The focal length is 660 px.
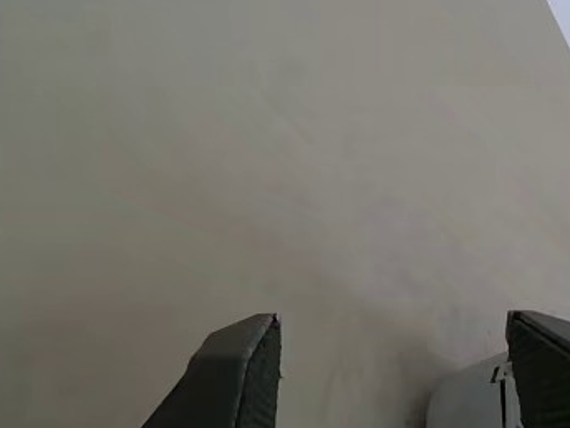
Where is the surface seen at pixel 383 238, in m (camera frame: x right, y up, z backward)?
(0.038, -0.009, -0.250)

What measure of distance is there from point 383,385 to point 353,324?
2.2 centimetres

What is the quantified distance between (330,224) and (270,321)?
0.133m

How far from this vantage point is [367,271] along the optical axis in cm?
23.2

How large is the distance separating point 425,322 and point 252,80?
108mm

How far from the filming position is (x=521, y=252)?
350mm

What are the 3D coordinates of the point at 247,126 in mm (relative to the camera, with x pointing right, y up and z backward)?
(-12, 28, -220)

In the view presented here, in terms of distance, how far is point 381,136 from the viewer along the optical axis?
0.289 metres

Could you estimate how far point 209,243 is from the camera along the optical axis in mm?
180

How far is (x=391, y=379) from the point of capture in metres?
0.212

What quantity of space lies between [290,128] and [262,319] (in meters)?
0.149

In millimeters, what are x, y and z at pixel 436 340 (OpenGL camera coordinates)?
(57, -48, -243)

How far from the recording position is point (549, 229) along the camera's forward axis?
401 mm

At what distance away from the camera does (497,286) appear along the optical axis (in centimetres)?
30.7

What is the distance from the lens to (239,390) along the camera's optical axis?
7.3 cm

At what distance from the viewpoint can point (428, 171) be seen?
308 millimetres
